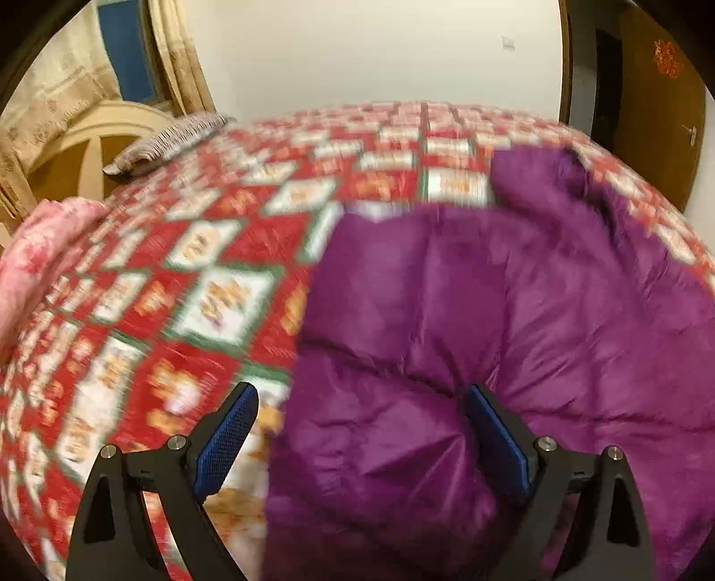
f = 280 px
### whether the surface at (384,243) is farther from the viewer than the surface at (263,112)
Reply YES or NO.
NO

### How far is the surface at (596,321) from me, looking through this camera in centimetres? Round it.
13 centimetres

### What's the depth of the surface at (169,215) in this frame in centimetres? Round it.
35 centimetres

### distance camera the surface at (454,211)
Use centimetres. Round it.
19 centimetres

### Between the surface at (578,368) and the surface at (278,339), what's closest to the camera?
the surface at (578,368)

